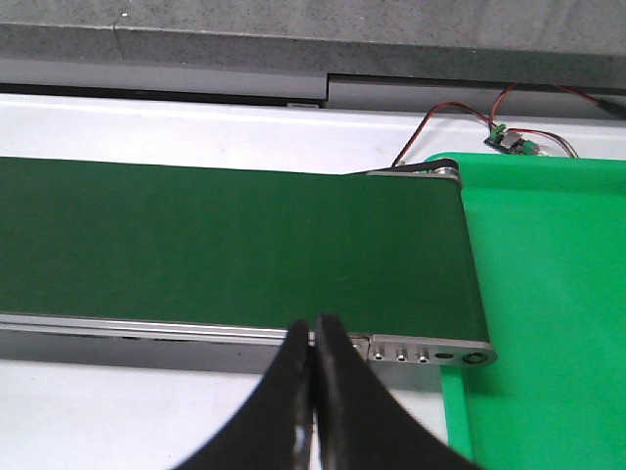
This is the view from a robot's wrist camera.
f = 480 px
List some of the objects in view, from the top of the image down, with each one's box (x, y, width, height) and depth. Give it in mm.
- dark green board: [445, 154, 181, 316], 449 mm
- dark green board: [0, 158, 488, 184], 352 mm

